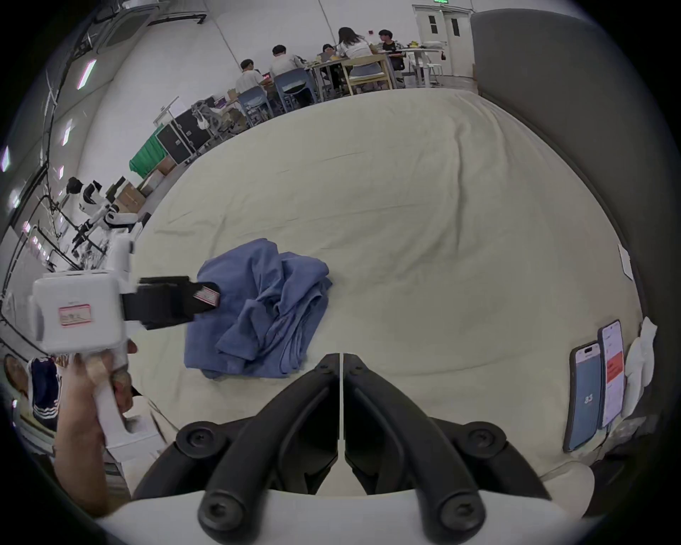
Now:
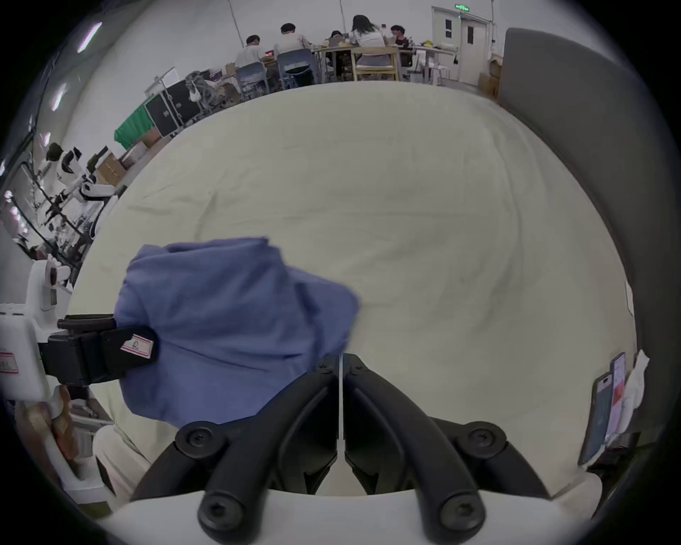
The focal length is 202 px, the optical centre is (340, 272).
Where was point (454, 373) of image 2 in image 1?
[378, 328]
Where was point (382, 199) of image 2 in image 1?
[338, 205]
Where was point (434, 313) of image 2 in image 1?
[365, 283]
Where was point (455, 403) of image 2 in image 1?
[380, 353]
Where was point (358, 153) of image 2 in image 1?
[329, 171]
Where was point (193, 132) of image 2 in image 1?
[207, 159]
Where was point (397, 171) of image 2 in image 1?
[355, 181]
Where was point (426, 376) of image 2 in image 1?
[355, 330]
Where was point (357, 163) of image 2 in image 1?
[326, 179]
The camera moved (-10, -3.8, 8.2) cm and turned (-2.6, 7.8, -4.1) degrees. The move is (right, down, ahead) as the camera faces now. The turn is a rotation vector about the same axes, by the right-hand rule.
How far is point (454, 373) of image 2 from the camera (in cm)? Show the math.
Match in image 1: (378, 328)
Lens distortion: too large to triangulate
Depth by eye ≈ 15.9 cm
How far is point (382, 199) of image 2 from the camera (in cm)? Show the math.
Match in image 1: (338, 205)
Lens distortion: small
Corrected for the turn = (338, 205) rotated by (2.6, -7.8, 4.1) degrees = (315, 193)
Disparity in x = 315 - 382 = -67 px
Pixels from centre = 315 - 340 = -25 px
Depth = (focal length · move right - pixels from centre · move ahead) / disparity = (202 · (-10) - (-25) · 8.2) / (-67) = (-2020 - (-205)) / (-67) = -1815 / (-67) = 27.1 cm
